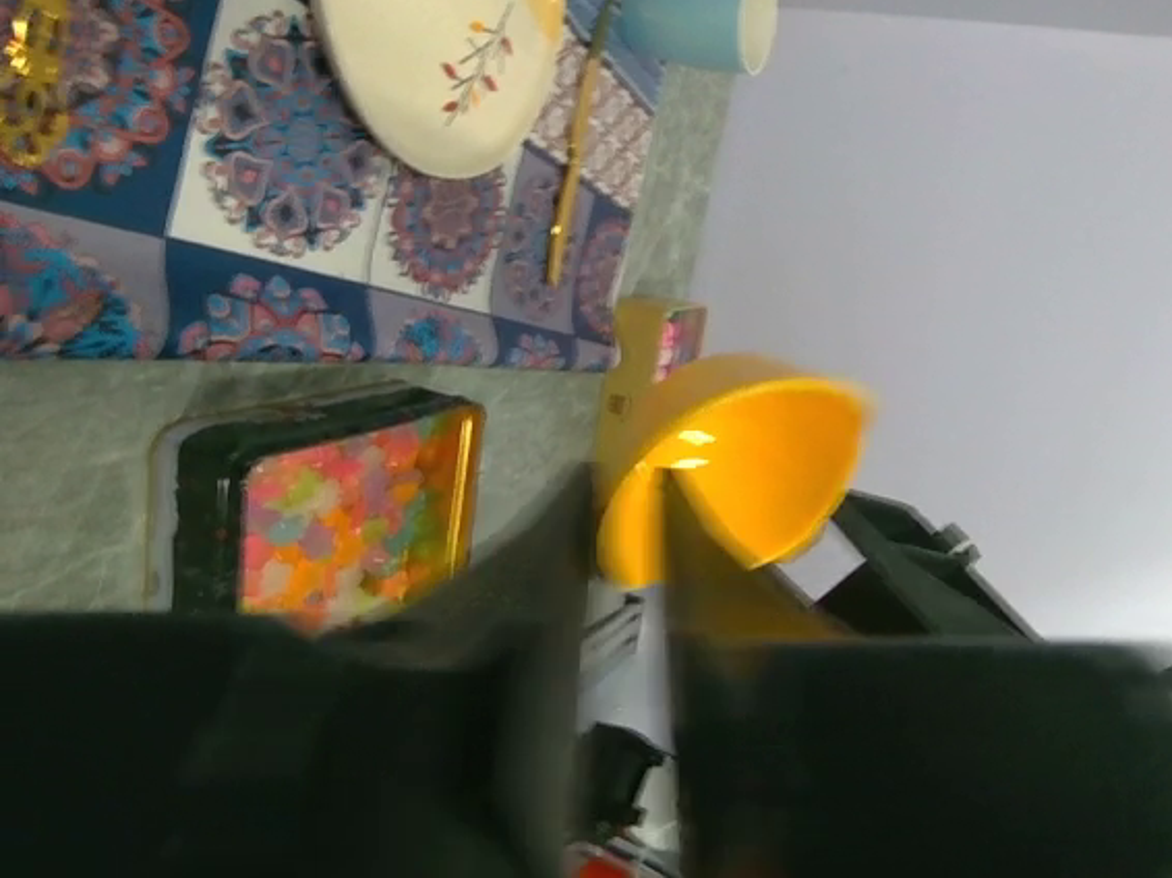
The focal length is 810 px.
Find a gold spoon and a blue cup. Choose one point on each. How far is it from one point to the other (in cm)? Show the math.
Gold spoon: pixel (34, 123), depth ≈ 27.0 cm
Blue cup: pixel (692, 9), depth ≈ 58.8 cm
Gap in the image plane ≈ 29.9 cm
Depth gap = 58.8 - 27.0 = 31.8 cm
Distance = √(gap in the image plane² + depth gap²) = √(29.9² + 31.8²) = 43.6 cm
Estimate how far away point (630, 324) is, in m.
0.73
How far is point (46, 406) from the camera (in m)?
0.30
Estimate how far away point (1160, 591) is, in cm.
78.5
